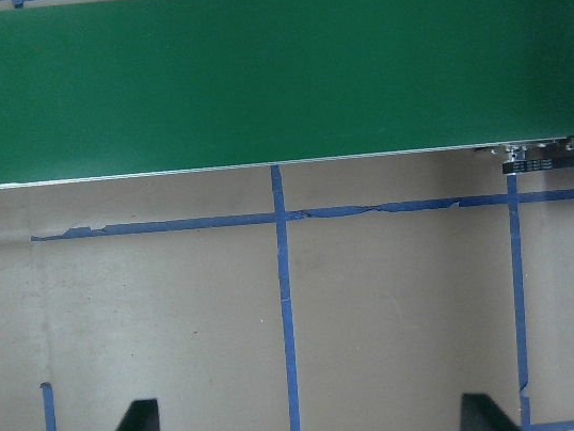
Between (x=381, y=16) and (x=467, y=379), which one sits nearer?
(x=381, y=16)

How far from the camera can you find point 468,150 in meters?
0.513

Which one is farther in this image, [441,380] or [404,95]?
[441,380]

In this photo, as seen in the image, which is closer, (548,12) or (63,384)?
(548,12)

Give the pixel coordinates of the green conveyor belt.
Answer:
(245,79)

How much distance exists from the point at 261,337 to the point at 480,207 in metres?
0.260

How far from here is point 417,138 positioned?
0.433 metres

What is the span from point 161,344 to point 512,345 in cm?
36.2

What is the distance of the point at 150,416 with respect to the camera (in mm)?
133

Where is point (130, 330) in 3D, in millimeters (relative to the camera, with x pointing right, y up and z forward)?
(-159, -117, 497)

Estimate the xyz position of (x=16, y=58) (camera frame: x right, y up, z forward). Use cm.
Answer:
(-23.2, 13.5, 42.0)

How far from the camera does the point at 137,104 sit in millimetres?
425

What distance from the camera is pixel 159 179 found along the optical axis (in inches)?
19.53

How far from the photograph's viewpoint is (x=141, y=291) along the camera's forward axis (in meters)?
0.497

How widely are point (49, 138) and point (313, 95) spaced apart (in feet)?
0.751

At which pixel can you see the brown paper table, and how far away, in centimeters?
[407, 313], 51.2 centimeters

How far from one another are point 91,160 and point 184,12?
150mm

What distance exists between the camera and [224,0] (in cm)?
42.9

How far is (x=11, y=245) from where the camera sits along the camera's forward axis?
48.9 centimetres
